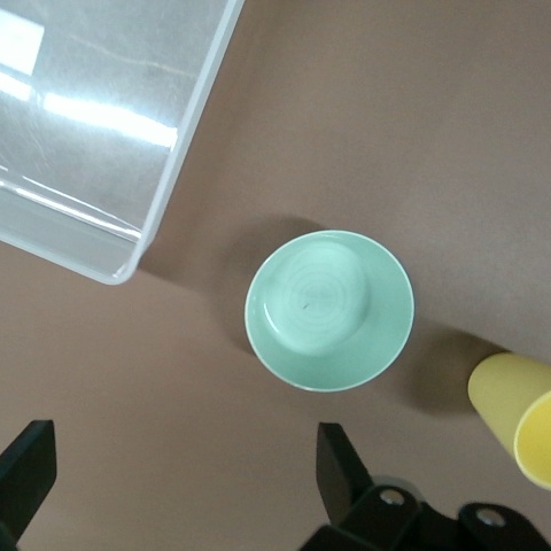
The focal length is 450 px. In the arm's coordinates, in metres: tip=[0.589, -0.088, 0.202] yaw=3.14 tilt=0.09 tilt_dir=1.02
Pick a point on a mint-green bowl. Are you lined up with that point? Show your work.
Mint-green bowl: pixel (331, 299)
Where the gripper would land: (213, 313)
Gap right in the image ≈ 0.096 m
Gap up in the image ≈ 0.012 m
Image right, in the arm's axes = (cos(yaw), sin(yaw)) = (cos(3.14), sin(3.14)) = (-1.000, 0.002)
Image up, in the arm's axes = (-sin(yaw), cos(yaw)) = (-0.002, -1.000)
Move = gap right × image right + gap up × image up = 0.096 × (-1.000, 0.002) + 0.012 × (-0.002, -1.000) = (-0.096, -0.012) m
New position = tip + move = (0.589, -0.088) + (-0.096, -0.012) = (0.493, -0.100) m
Distance to move = √((-0.096)² + (-0.012)²) = 0.097 m
Lined up (within 0.02 m)? 0.097 ≥ 0.02, so no
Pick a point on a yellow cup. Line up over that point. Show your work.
Yellow cup: pixel (525, 398)
Where the gripper would land: (213, 313)
Gap right in the image ≈ 0.212 m
Gap up in the image ≈ -0.044 m
Image right, in the arm's axes = (cos(yaw), sin(yaw)) = (cos(3.14), sin(3.14)) = (-1.000, 0.002)
Image up, in the arm's axes = (-sin(yaw), cos(yaw)) = (-0.002, -1.000)
Move = gap right × image right + gap up × image up = 0.212 × (-1.000, 0.002) + (-0.044) × (-0.002, -1.000) = (-0.212, 0.044) m
New position = tip + move = (0.589, -0.088) + (-0.212, 0.044) = (0.377, -0.044) m
Distance to move = √((-0.212)² + 0.044²) = 0.217 m
Lined up already (within 0.02 m)? 0.217 ≥ 0.02, so no
